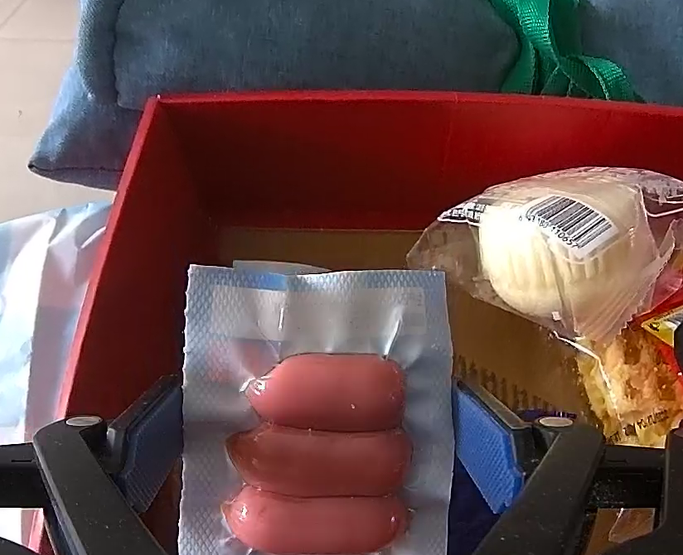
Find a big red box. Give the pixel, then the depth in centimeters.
491,122, 22.0 centimetres
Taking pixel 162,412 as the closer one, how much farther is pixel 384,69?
11.8 centimetres
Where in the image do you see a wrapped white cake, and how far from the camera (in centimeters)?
558,238, 17.3 centimetres
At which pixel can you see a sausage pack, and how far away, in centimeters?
317,436, 13.5 centimetres
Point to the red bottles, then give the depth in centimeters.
not in view
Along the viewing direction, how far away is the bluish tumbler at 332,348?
not in view
